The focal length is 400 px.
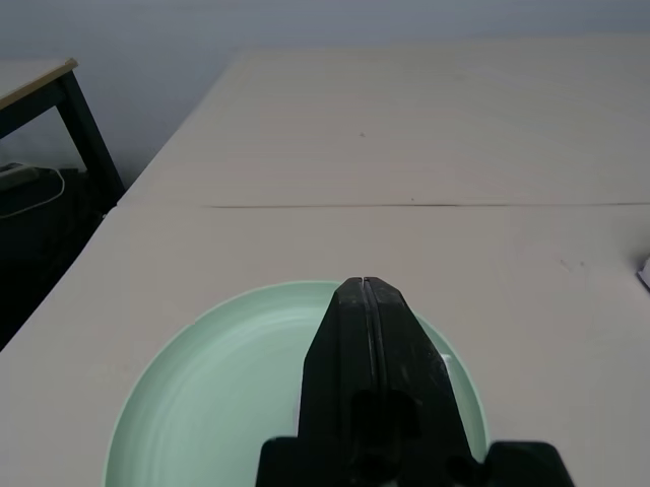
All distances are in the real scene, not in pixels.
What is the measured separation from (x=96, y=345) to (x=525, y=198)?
402 millimetres

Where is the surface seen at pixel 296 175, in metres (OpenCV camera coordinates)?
(-0.035, -0.084, 0.463)

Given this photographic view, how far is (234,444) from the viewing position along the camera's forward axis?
225 millimetres

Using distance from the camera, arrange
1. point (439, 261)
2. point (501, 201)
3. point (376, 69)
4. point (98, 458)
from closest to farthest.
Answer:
point (98, 458) < point (439, 261) < point (501, 201) < point (376, 69)

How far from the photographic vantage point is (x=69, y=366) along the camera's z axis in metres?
0.283

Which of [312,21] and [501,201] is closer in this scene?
[501,201]

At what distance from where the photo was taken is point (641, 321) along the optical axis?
0.908 ft

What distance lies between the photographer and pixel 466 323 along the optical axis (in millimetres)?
287

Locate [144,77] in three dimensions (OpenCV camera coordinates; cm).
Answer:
(-63.8, -59.6, 138.2)

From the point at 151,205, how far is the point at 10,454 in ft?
0.864

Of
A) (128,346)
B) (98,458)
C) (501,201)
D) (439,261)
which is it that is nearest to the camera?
(98,458)

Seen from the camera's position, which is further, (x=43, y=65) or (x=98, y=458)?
(x=43, y=65)

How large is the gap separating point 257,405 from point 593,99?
60.7 centimetres

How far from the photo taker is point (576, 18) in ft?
3.531

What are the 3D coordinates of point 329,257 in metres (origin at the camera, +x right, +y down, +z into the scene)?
(0.003, 0.009, 0.351)

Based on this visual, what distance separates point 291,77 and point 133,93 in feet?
3.197

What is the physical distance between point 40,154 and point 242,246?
1.956 m

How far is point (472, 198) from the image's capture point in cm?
40.1

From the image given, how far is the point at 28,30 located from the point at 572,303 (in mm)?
1722

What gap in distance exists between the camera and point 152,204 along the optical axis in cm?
44.0

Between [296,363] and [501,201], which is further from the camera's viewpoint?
[501,201]

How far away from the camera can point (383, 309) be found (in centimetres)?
9.6

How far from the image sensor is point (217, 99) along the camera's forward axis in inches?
26.52
